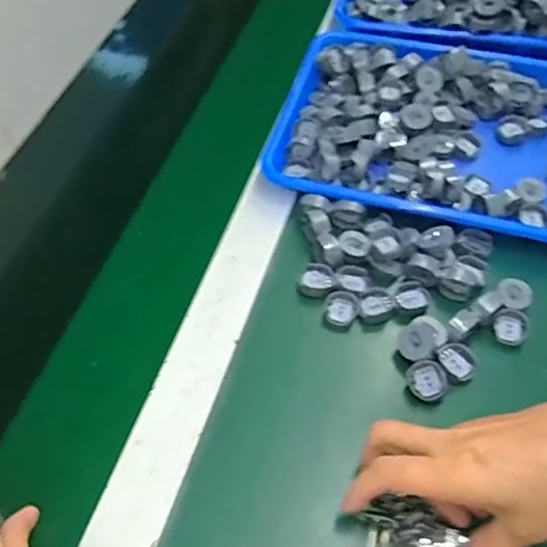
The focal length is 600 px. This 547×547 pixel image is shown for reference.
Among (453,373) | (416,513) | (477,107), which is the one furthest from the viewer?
(477,107)

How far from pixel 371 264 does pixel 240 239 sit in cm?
11.9

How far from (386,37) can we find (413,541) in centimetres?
51.9

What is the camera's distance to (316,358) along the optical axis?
0.470 metres

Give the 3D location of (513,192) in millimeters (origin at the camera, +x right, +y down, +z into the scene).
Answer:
(212, -71, 548)

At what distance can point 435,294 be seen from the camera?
1.637 feet

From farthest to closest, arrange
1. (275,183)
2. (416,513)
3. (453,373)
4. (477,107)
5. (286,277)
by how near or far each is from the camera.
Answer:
1. (477,107)
2. (275,183)
3. (286,277)
4. (453,373)
5. (416,513)

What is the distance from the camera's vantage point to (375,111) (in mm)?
597

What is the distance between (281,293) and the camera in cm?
49.6

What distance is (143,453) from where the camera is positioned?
0.419 meters

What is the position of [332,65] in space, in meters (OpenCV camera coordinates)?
(0.059, -0.210, 0.623)

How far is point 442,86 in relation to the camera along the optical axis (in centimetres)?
61.7

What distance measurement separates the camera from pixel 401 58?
646 millimetres

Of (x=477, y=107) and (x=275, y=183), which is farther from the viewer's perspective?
(x=477, y=107)

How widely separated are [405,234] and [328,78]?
218 millimetres

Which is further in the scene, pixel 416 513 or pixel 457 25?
pixel 457 25

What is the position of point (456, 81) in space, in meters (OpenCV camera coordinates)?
(0.181, -0.190, 0.617)

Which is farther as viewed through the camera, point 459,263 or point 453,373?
point 459,263

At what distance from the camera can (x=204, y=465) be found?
16.42 inches

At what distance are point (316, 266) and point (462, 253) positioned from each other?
12.6 centimetres

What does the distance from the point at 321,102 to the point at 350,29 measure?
13.2 cm

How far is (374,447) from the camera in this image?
1.259 ft

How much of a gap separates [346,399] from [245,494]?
0.105m
